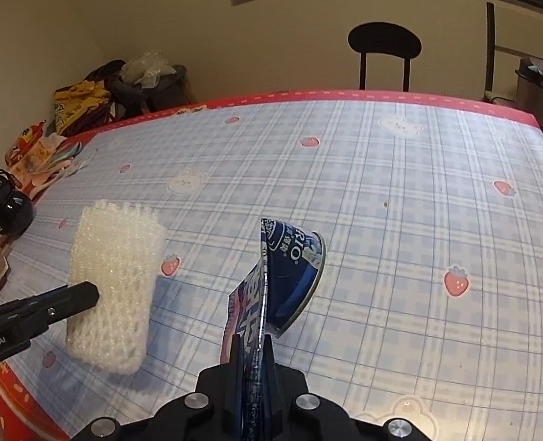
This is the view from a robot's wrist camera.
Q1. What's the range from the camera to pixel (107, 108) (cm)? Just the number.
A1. 98.3

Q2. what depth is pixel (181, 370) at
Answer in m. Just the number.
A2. 0.234

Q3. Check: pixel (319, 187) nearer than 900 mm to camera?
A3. yes

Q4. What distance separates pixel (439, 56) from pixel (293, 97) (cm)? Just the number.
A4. 96.0

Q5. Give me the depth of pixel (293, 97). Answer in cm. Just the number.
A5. 53.2

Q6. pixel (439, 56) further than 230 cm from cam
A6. no

